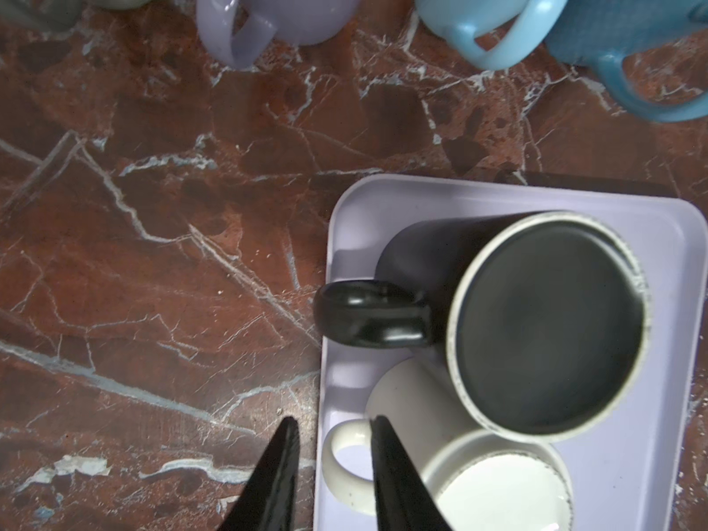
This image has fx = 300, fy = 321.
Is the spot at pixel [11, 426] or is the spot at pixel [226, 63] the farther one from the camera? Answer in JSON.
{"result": "spot at pixel [11, 426]"}

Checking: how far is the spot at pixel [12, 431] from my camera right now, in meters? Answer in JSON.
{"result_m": 0.170}

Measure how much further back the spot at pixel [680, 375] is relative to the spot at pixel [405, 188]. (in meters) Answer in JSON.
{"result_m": 0.047}

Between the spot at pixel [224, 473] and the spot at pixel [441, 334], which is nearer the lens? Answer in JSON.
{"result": "spot at pixel [441, 334]"}

